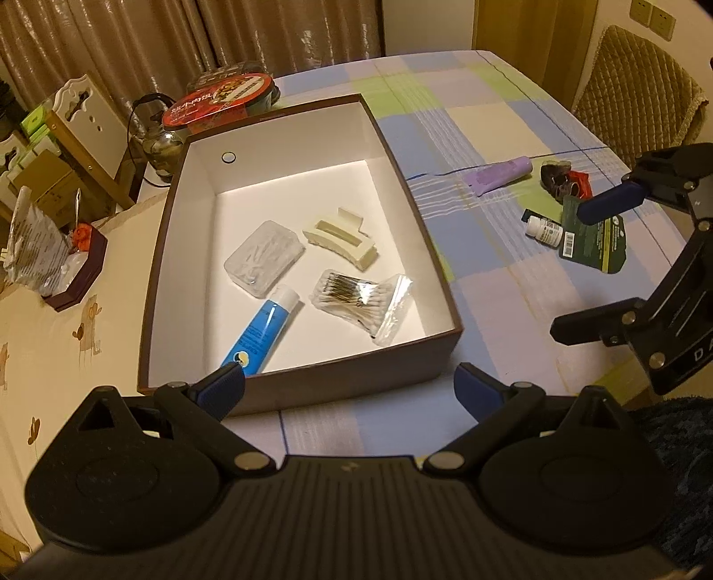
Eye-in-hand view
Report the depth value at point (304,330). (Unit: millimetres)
The depth is 347 millimetres.
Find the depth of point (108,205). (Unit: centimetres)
91.7 centimetres.
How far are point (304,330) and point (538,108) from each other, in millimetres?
The distance is about 633 millimetres.
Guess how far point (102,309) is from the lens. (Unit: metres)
0.720 metres.
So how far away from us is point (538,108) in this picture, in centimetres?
About 53.7 centimetres from the camera.
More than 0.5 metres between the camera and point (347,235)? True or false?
False
